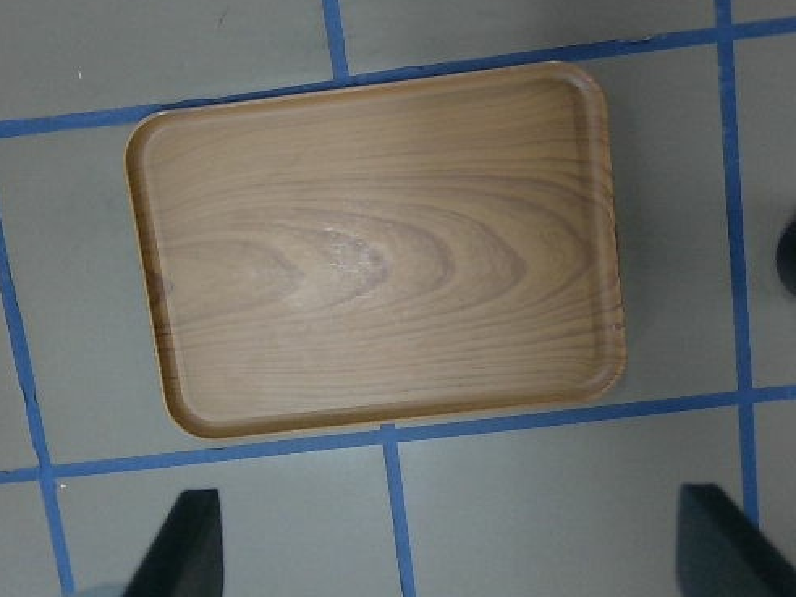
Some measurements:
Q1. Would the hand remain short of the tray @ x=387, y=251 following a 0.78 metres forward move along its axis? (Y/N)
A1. N

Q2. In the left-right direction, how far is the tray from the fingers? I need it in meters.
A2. left 0.012 metres

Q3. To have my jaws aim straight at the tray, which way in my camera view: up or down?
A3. up

